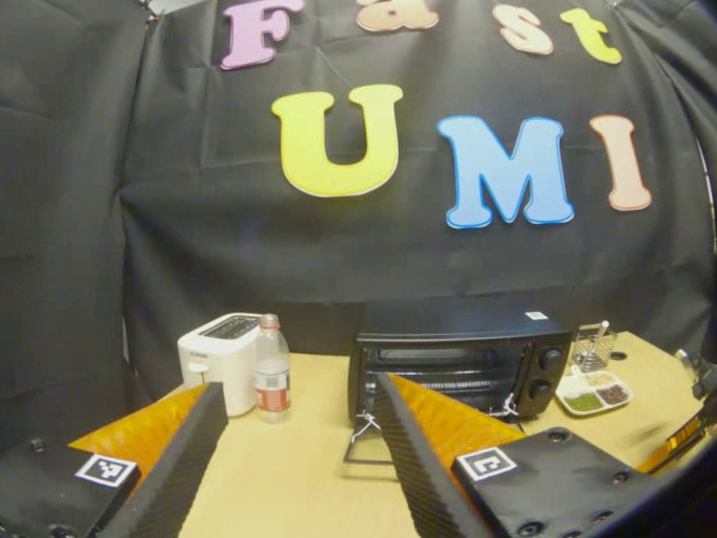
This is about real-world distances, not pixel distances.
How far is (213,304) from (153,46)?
3.608ft

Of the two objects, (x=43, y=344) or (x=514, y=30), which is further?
(x=514, y=30)

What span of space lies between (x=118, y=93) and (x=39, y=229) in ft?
1.940

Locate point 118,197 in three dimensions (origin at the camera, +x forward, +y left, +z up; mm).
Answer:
(820, 736, 242)

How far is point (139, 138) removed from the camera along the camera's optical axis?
83.2 cm

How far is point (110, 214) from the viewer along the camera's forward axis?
0.771 m

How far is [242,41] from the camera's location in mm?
797

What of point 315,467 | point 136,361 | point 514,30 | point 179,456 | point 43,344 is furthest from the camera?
point 136,361

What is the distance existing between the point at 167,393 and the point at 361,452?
2.698 ft

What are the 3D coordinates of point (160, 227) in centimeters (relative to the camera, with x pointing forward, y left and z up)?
(85.2, 57.7, 13.0)

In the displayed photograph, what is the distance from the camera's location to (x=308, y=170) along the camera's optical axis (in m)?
0.811

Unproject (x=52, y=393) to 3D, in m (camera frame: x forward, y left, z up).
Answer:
(0.546, 0.764, -0.417)

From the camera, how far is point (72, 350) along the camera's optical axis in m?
0.632

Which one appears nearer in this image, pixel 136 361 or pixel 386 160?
pixel 386 160

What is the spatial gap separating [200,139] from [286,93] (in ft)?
0.980

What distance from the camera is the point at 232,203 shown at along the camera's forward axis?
33.02 inches

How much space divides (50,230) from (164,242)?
1.151ft

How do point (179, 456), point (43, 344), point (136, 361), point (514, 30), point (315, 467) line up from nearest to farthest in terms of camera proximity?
point (179, 456)
point (315, 467)
point (43, 344)
point (514, 30)
point (136, 361)

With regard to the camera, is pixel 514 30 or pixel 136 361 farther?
pixel 136 361

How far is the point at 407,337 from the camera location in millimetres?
506

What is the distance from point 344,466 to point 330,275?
0.534 m

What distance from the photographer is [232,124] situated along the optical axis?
0.817m

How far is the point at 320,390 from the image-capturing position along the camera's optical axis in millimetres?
688
